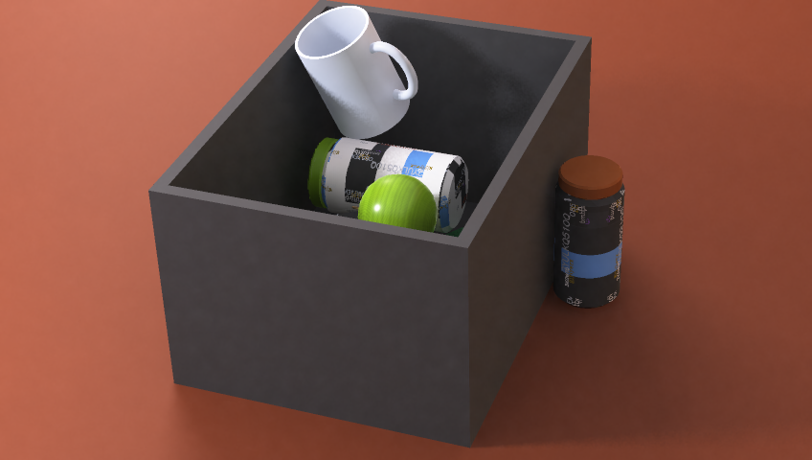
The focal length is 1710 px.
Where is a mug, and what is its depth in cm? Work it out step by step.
Location: (355, 72)
Opposite edges: (328, 11), (391, 127)
Size in the image = √((391 − 328)² + (127 − 11)²) = 132 px
Physical size ≈ 13.6 cm
Depth = focal length × physical size / size in the image = 1710 × 13.6 / 132 = 176.2 cm
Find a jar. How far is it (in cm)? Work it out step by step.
Location: (588, 231)
Opposite edges: (586, 308), (591, 155)
Size in the image = √((591 − 586)² + (308 − 155)²) = 153 px
Physical size ≈ 15.5 cm
Depth = focal length × physical size / size in the image = 1710 × 15.5 / 153 = 173.2 cm
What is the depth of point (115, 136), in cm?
204.1
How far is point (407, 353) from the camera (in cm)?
152.1
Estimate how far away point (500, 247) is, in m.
1.537
